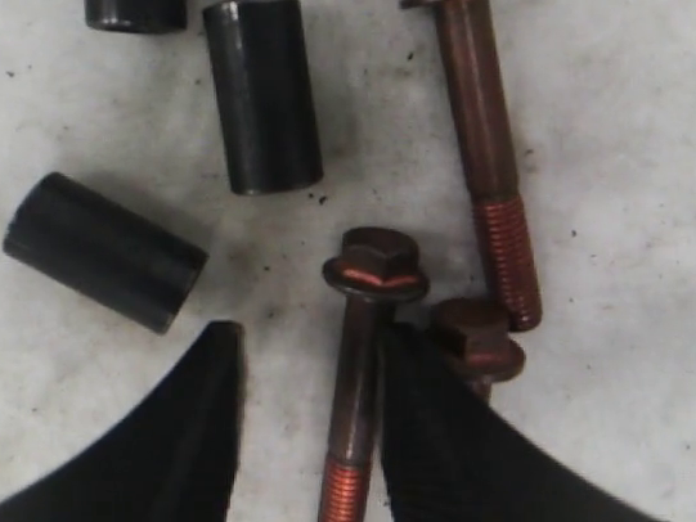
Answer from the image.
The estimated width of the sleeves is 1.7 centimeters.
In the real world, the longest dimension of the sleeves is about 3.3 centimeters.
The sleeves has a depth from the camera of 11.4 centimeters.
